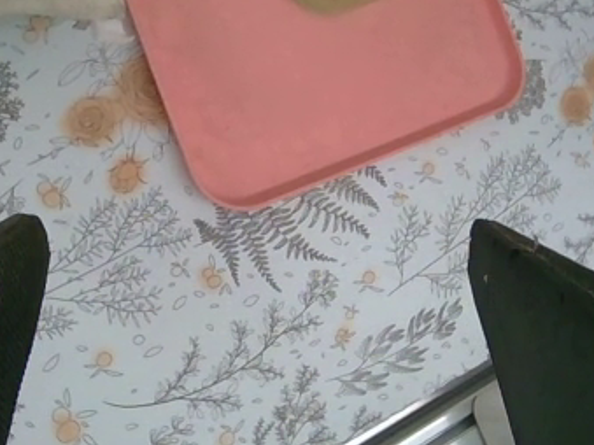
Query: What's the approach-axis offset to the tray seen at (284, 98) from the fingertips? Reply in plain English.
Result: Along the tool axis, the tray seen at (284, 98) sits beyond the tool tip by 23.3 centimeters.
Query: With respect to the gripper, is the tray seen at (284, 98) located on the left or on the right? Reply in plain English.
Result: Relative to my fingers, the tray seen at (284, 98) is on my right.
